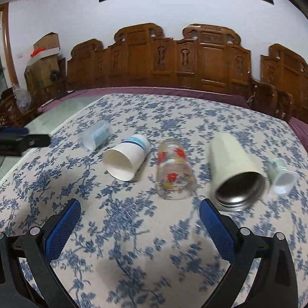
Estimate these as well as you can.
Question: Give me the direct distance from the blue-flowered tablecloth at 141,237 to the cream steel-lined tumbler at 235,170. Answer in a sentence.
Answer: The real-world distance between the blue-flowered tablecloth at 141,237 and the cream steel-lined tumbler at 235,170 is approximately 6.4 in.

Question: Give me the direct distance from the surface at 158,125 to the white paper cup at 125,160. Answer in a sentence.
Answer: The real-world distance between the surface at 158,125 and the white paper cup at 125,160 is approximately 8.8 in.

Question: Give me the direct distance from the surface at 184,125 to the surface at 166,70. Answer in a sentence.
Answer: The real-world distance between the surface at 184,125 and the surface at 166,70 is approximately 39.6 in.

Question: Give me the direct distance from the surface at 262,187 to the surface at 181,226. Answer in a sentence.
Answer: The real-world distance between the surface at 262,187 and the surface at 181,226 is approximately 5.7 in.

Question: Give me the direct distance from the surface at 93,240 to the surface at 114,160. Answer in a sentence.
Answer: The real-world distance between the surface at 93,240 and the surface at 114,160 is approximately 5.8 in.

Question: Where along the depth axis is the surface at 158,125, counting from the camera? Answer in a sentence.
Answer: From where the picture was taken, the surface at 158,125 is about 17.3 in away.

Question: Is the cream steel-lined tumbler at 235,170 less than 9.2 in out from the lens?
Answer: yes

